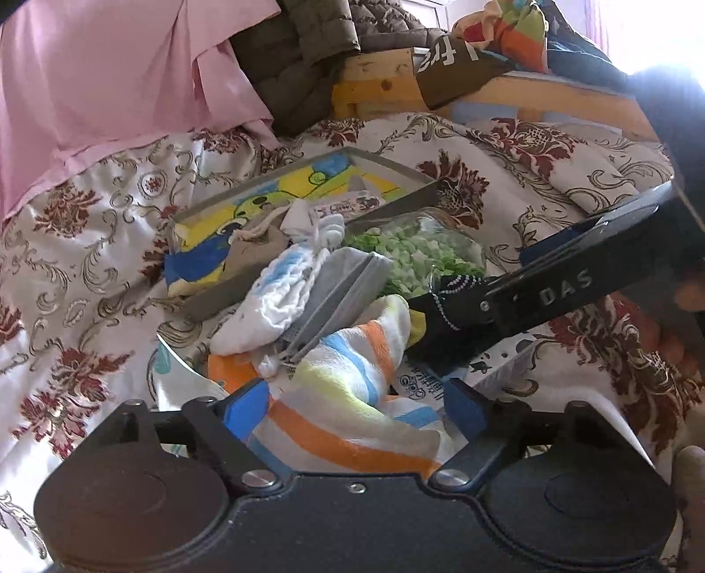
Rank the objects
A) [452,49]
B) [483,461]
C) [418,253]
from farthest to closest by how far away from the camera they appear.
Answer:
[452,49] → [418,253] → [483,461]

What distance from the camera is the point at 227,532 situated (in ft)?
0.139

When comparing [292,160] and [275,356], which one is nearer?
[275,356]

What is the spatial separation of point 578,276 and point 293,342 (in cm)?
16.6

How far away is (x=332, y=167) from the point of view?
1.837 feet

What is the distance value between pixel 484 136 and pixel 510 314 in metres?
0.382

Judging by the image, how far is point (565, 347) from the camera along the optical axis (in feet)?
0.776

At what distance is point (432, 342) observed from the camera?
0.214 m

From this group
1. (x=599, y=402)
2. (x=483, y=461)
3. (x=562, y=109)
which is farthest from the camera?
(x=562, y=109)

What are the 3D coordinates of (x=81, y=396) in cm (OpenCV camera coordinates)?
(-23.9, 8.0, 20.2)

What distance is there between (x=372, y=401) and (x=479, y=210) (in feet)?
1.015

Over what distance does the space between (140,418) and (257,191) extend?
52.3 cm

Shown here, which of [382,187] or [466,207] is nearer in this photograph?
[466,207]

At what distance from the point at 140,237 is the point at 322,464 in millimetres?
499

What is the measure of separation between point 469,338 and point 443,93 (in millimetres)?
515

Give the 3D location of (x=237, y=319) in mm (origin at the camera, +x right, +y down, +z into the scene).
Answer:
(-81, 11, 213)

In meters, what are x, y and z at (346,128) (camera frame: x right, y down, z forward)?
(-0.021, -0.353, 0.595)

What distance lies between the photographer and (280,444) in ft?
0.443

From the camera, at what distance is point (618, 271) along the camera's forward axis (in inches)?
3.83

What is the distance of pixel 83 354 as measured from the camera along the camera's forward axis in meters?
0.290

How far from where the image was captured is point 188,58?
0.646 meters

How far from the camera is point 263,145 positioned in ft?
2.188
